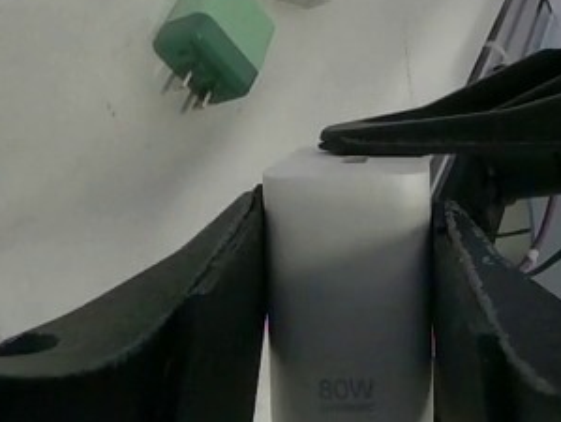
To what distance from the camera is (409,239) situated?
13.1 cm

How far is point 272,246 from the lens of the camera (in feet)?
0.446

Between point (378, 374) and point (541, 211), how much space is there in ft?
1.844

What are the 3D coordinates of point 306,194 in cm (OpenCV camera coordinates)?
(0.5, -0.3, 13.2)

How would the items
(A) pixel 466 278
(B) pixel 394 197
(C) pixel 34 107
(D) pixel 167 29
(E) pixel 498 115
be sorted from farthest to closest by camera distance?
(D) pixel 167 29 > (C) pixel 34 107 > (E) pixel 498 115 > (B) pixel 394 197 > (A) pixel 466 278

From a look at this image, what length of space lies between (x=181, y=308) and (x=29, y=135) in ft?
0.646

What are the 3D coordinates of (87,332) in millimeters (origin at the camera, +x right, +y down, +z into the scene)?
(-20, 13, 84)

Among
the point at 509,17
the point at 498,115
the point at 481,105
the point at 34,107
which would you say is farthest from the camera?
the point at 509,17

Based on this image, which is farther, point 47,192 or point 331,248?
point 47,192

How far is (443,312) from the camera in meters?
0.119

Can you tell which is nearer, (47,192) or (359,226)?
(359,226)

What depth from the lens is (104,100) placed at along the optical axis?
0.295 m

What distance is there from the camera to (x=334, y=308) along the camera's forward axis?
13.5 cm

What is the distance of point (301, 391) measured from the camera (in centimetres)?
14.0

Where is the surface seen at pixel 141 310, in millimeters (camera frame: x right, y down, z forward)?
(-16, 11, 91)

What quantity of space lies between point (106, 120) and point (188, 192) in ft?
0.164

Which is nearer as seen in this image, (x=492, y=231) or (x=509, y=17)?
(x=492, y=231)

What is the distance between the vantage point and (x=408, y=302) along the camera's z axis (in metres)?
0.133

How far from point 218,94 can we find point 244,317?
22.0 cm

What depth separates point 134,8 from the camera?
12.16 inches

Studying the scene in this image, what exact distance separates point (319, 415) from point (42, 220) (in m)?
0.162

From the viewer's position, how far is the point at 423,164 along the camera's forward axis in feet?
0.469

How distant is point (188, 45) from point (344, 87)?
141mm
